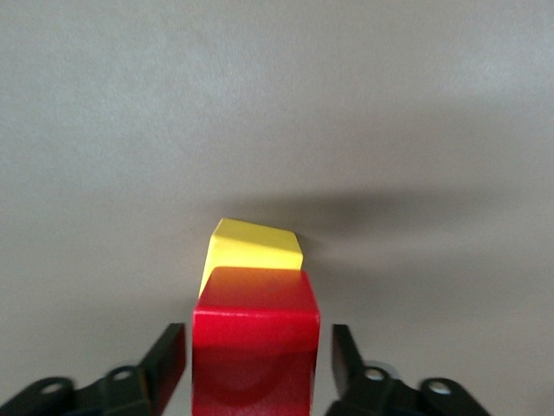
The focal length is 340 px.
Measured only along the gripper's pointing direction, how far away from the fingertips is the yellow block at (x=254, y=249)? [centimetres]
0.9
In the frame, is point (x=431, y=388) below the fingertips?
yes
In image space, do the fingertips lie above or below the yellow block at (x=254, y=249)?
below
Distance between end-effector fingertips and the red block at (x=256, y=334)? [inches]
1.5
